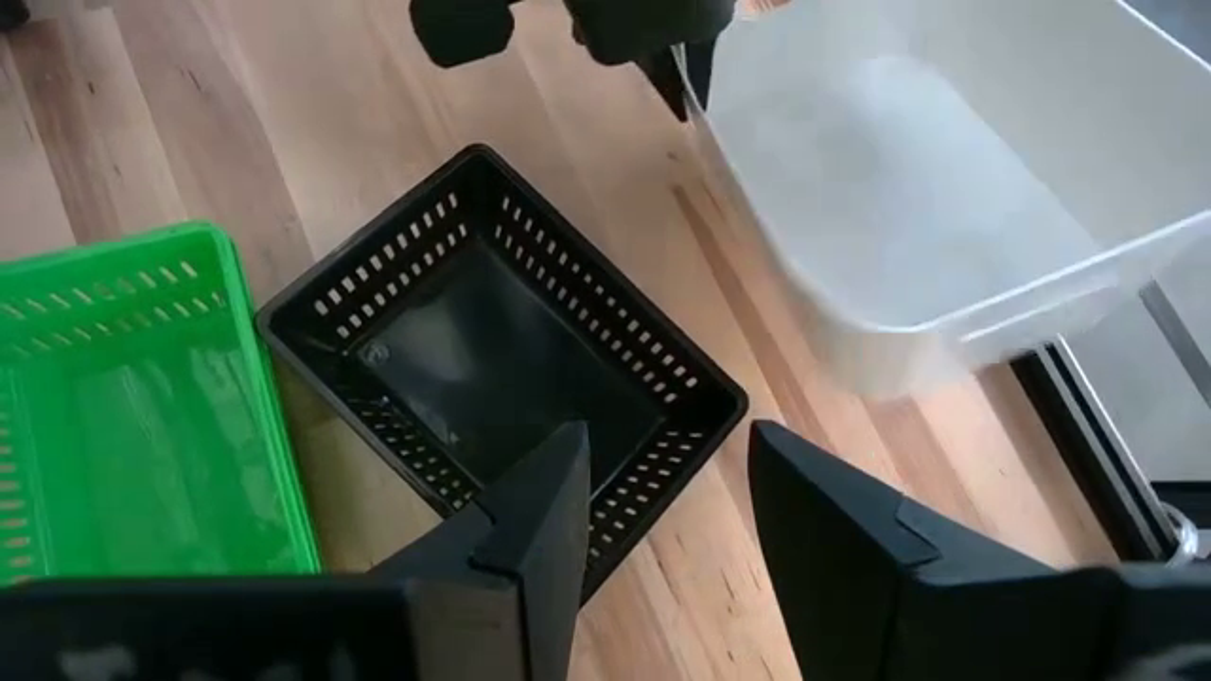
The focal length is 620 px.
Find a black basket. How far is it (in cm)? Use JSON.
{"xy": [504, 369], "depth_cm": 29.0}
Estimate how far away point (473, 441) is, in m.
0.279
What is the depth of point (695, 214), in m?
0.333
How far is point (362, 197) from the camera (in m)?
0.299
